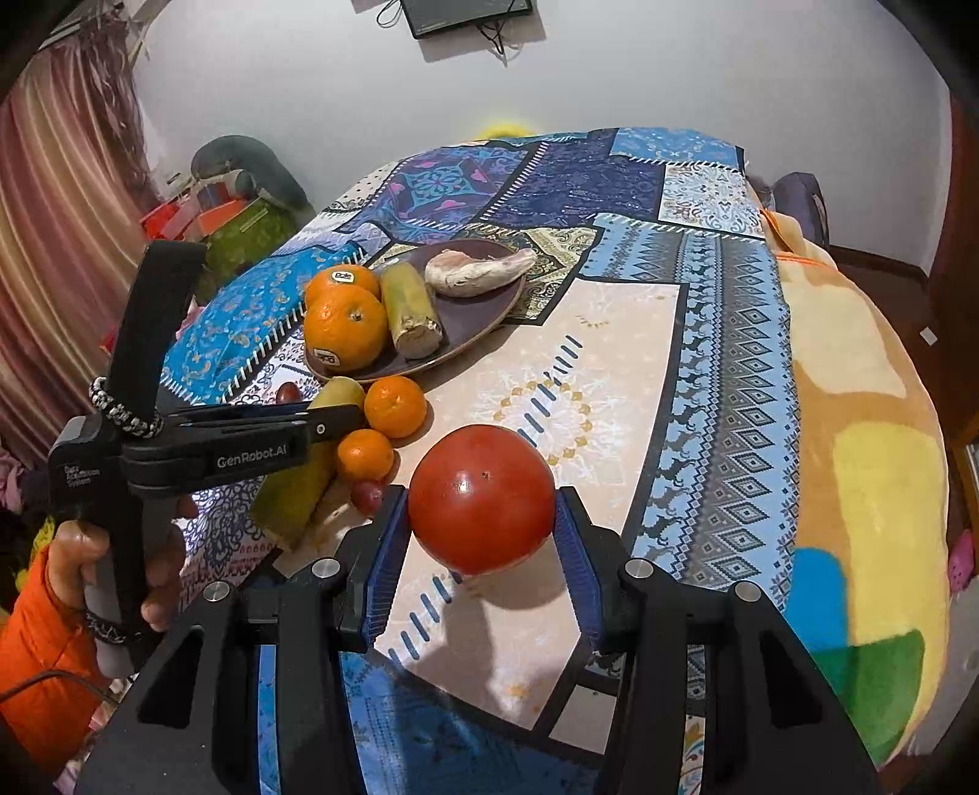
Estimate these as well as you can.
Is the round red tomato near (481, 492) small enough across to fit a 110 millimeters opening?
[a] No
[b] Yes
[b]
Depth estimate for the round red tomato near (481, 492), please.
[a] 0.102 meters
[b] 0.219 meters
[a]
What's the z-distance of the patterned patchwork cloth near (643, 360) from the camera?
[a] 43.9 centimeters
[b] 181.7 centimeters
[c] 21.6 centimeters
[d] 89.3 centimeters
[c]
